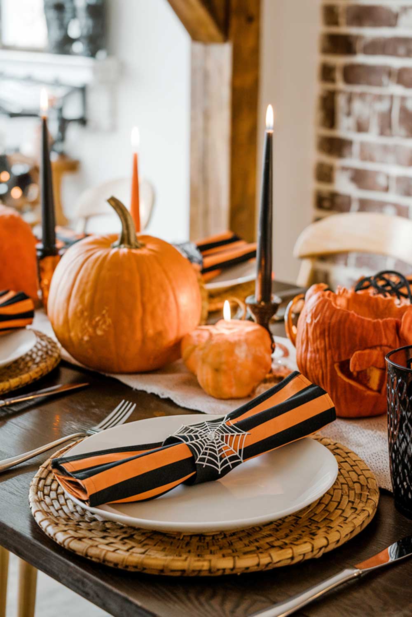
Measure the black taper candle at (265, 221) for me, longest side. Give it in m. 0.249 metres.
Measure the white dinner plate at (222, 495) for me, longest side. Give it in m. 0.261 metres.
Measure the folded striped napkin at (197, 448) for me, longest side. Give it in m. 0.280 metres.
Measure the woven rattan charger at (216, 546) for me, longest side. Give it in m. 0.308 metres.
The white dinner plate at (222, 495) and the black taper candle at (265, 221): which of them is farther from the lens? The black taper candle.
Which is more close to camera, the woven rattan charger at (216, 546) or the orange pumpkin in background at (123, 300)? The woven rattan charger.
